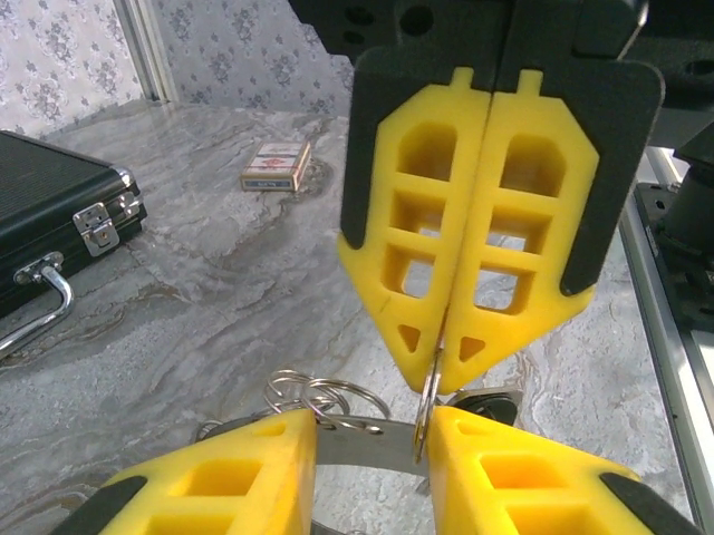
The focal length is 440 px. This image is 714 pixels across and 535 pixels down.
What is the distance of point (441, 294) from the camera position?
0.288 ft

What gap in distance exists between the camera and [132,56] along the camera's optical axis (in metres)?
0.73

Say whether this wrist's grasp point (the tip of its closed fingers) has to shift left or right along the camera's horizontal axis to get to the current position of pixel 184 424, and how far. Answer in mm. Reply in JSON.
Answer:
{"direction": "left", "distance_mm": 104}

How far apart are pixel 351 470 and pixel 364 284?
0.17 meters

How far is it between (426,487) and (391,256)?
175 mm

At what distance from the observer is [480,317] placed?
3.42 inches

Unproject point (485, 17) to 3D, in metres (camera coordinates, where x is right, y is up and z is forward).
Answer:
(0.021, 0.044, 0.075)

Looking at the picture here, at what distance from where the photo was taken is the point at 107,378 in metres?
0.28

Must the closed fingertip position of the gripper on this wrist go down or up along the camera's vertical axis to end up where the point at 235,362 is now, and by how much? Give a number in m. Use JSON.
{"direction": "down", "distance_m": 0.027}

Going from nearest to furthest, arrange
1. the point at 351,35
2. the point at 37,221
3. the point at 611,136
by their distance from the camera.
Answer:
the point at 611,136
the point at 351,35
the point at 37,221

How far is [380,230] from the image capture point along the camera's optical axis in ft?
0.29

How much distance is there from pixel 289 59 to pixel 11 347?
1.848 ft

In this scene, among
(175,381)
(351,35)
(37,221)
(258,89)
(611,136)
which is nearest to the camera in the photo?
(611,136)

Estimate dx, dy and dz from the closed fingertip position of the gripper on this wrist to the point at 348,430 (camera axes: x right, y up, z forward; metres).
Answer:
(-0.005, -0.003, 0.009)

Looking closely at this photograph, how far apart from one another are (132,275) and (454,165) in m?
0.35

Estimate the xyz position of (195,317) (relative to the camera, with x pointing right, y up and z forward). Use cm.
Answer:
(-12.2, -3.6, 31.9)

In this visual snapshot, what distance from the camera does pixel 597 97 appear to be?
71mm

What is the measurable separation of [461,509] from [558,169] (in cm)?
5.9

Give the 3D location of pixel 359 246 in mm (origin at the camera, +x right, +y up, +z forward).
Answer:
(-1, 4, 90)

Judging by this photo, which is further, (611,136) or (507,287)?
(507,287)

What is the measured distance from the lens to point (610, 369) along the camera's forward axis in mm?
273

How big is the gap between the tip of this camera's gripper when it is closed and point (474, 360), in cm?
2.7

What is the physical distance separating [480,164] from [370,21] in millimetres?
46

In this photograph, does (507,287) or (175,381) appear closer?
(175,381)

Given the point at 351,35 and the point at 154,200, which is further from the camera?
the point at 154,200

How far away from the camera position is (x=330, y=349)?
0.29 m

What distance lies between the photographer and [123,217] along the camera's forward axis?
0.37 m
